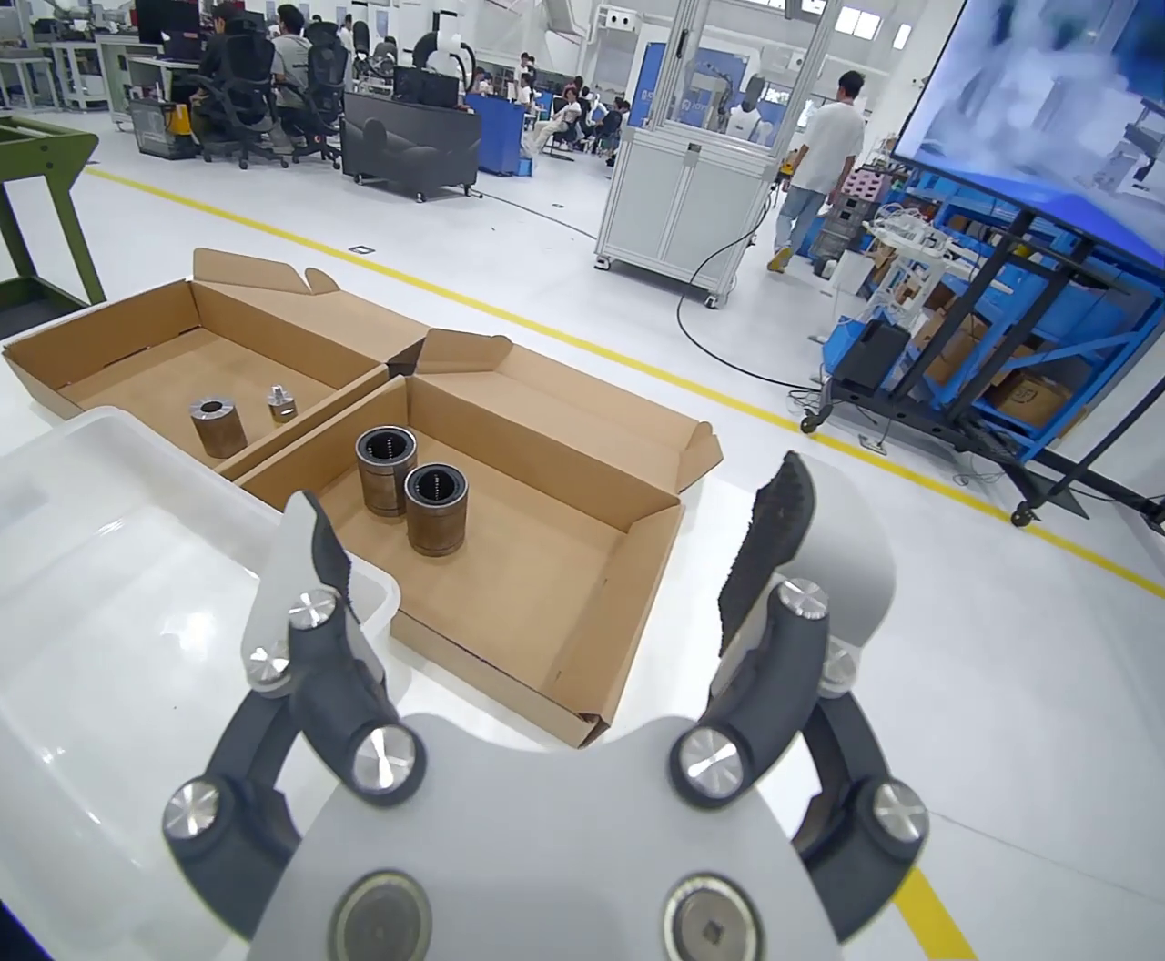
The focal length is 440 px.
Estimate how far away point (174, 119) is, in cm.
305.0
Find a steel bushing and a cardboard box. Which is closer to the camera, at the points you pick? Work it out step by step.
Steel bushing: pixel (386, 451), depth: about 40.9 cm
Cardboard box: pixel (576, 471), depth: about 45.7 cm
Compare the depths: 40.9 < 45.7
Answer: steel bushing
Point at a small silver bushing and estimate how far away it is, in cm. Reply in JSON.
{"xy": [216, 419], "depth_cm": 40.3}
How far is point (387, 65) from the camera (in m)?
3.330
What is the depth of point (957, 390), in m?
1.922
